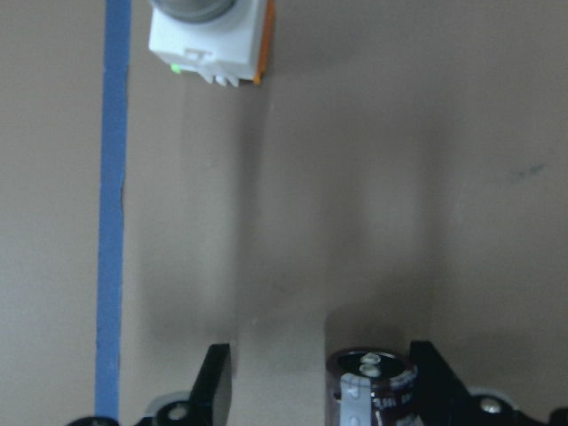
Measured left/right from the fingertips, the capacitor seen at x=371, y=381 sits 1.4 cm to the right.
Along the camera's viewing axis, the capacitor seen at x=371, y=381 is 12.7 cm out.
